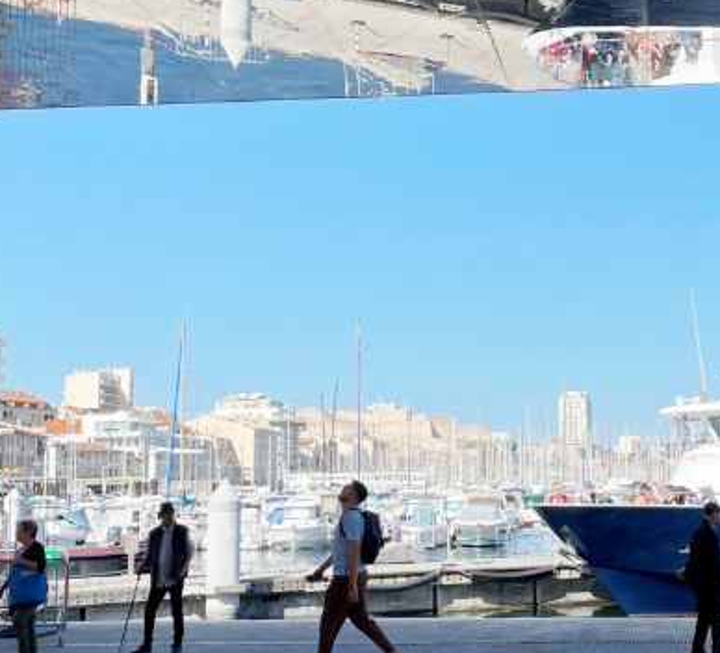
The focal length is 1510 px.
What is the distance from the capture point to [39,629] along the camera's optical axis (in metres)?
16.2

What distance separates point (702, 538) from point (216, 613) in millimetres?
15147

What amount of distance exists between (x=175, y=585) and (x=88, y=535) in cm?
5741

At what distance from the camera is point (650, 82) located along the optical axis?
16.2 m

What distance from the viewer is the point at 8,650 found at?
15177 mm

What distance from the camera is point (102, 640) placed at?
16.1 m

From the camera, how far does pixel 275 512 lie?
262ft

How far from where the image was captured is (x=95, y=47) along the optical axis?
1495 centimetres

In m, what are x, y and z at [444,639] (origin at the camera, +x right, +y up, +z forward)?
(0.85, -3.14, 15.38)

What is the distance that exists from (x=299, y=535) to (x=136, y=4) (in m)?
58.3

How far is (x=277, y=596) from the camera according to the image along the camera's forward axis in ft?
115

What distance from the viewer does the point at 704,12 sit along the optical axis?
14.0 meters

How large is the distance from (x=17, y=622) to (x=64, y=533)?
5976 cm

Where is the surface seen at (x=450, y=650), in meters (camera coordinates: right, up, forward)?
(0.85, -3.03, 14.33)

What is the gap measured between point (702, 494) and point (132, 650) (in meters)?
17.1

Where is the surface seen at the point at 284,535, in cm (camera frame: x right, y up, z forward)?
(-353, -979, 7178)

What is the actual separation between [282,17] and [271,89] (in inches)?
82.7

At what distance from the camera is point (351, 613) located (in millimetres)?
11614
